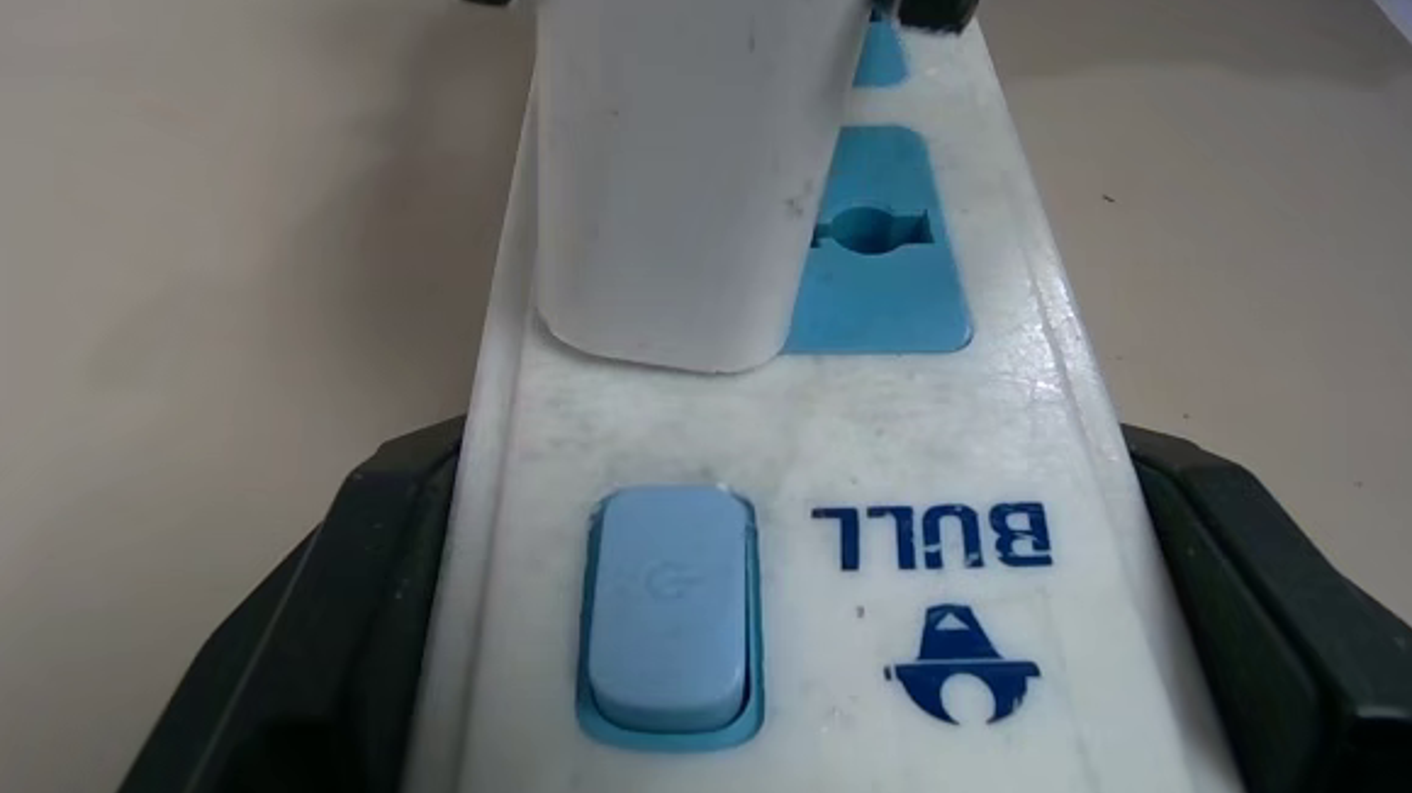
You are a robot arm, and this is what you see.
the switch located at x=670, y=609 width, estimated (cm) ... 1.3
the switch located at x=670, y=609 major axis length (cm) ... 1.9
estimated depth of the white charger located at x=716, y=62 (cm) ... 6.5
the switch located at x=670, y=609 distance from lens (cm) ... 6.9
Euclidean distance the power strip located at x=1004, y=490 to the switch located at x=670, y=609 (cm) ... 2.9
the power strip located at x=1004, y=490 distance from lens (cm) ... 7.7
